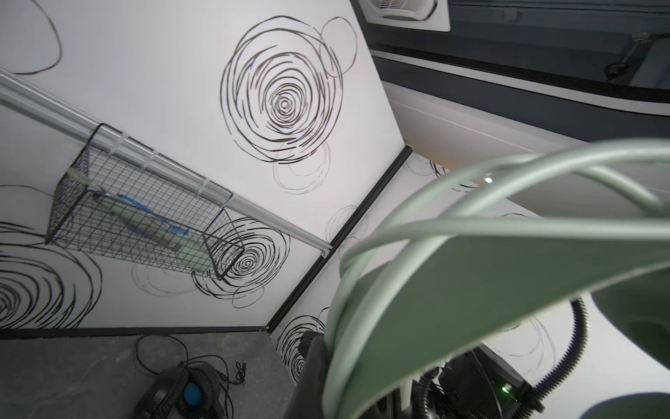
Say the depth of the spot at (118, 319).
60.3 cm
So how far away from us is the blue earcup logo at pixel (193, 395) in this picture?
52.9 cm
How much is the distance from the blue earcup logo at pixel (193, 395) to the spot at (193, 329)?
26.0 cm
